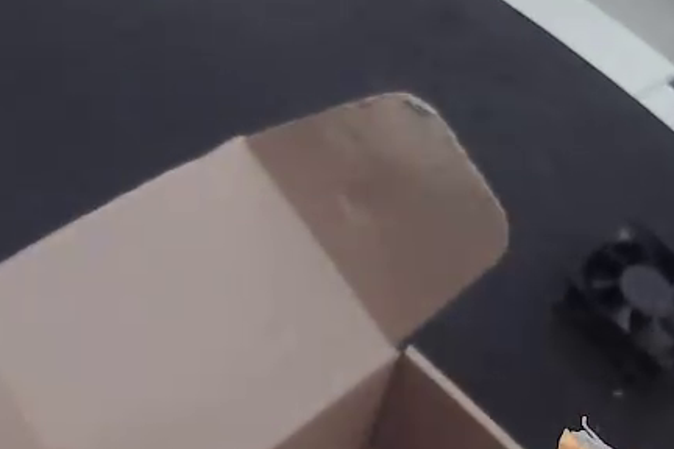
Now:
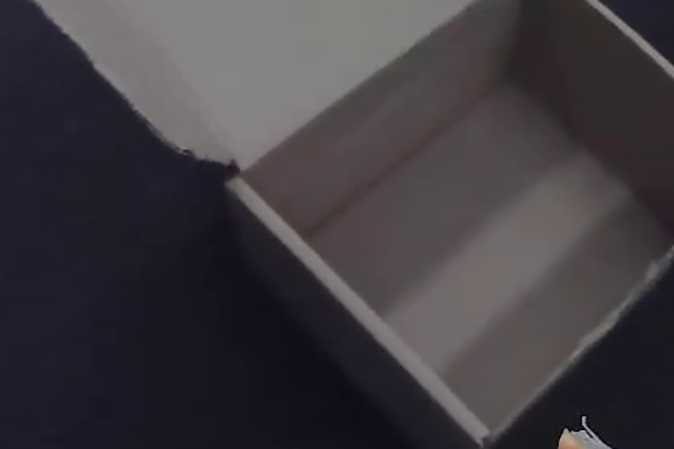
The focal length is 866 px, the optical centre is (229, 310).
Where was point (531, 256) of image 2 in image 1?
out of view
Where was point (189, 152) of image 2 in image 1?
out of view
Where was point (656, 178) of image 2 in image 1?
out of view
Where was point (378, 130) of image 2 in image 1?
out of view
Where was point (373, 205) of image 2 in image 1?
out of view
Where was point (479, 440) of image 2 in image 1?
out of view
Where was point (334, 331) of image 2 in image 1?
out of view
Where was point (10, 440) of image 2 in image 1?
out of view
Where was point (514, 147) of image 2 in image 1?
out of view
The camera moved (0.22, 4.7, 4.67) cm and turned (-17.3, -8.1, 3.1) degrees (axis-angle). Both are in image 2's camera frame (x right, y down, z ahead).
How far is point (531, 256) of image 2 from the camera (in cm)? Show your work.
Match in image 1: out of view, so can't triangulate
Depth by eye ≈ 37.0 cm
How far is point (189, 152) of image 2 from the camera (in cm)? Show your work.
Match in image 1: out of view, so can't triangulate
Depth by eye ≈ 22.6 cm
